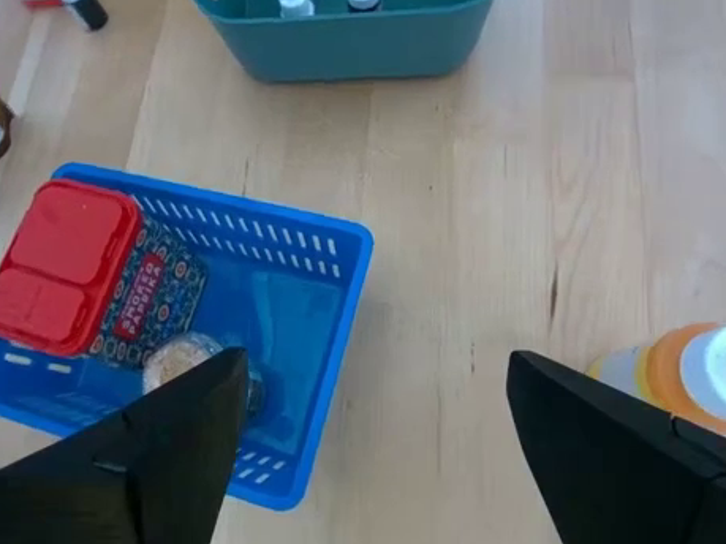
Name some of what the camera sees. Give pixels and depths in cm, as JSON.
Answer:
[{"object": "red carton", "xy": [71, 277], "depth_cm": 18.2}]

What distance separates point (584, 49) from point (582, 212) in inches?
3.88

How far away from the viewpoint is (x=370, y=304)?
258mm

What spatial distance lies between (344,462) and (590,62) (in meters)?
0.25

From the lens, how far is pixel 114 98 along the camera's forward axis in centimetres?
30.8

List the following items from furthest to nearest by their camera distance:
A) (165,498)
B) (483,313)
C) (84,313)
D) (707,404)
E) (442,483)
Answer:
(483,313) → (442,483) → (84,313) → (707,404) → (165,498)

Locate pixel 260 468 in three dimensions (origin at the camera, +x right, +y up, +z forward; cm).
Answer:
(-4.3, -8.2, 20.8)

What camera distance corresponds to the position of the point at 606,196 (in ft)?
0.87

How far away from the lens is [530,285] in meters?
0.26

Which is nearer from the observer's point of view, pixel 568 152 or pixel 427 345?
pixel 427 345

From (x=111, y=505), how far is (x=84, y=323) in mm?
149

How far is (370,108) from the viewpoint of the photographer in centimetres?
29.2

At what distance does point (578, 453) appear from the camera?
82 mm

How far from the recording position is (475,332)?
0.25 metres

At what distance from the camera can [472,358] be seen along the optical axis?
0.25 meters

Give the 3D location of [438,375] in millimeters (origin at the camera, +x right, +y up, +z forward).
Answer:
(36, -49, 245)

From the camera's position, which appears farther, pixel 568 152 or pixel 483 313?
pixel 568 152

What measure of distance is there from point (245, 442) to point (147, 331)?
0.07 m
